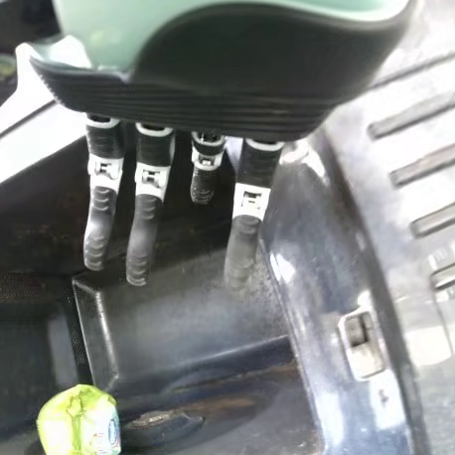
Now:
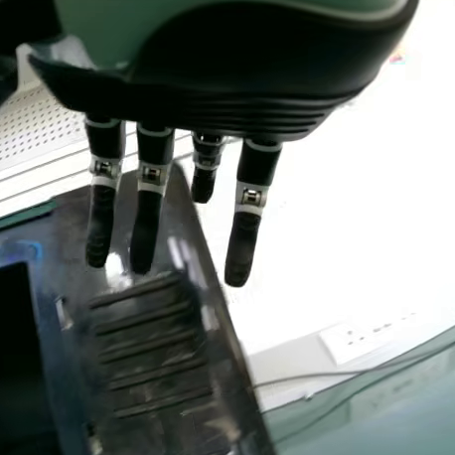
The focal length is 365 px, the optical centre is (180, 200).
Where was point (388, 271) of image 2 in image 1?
out of view
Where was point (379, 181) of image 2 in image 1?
out of view
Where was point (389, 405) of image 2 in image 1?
out of view
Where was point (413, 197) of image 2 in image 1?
out of view
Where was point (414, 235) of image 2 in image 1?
out of view
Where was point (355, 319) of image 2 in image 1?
out of view
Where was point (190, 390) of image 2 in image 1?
out of view
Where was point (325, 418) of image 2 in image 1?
out of view
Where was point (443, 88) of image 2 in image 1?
out of view
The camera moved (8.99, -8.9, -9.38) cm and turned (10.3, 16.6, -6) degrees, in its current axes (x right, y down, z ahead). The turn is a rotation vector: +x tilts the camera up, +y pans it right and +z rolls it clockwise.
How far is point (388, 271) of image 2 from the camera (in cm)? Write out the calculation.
Match in image 1: out of view, so can't triangulate
Depth by eye ≈ 60.8 cm
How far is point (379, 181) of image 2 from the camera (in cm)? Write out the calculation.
Match in image 1: out of view, so can't triangulate
Depth by eye ≈ 67.7 cm
